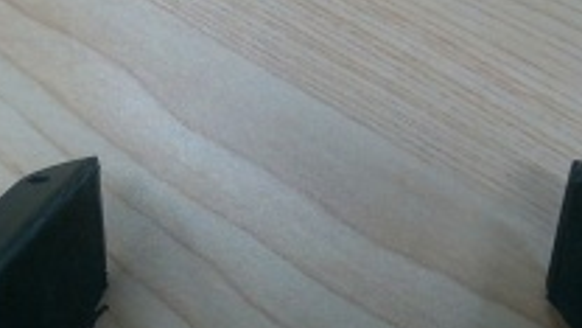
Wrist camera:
range to the surface at (566, 306): 9.7 cm
d(the surface at (295, 262), the surface at (169, 239)): 2.2 cm
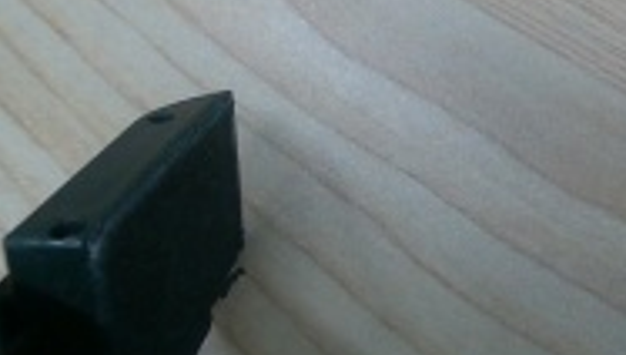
range to the surface at (239, 319): 10.4 cm
d(the surface at (108, 162), the surface at (135, 286)): 1.4 cm
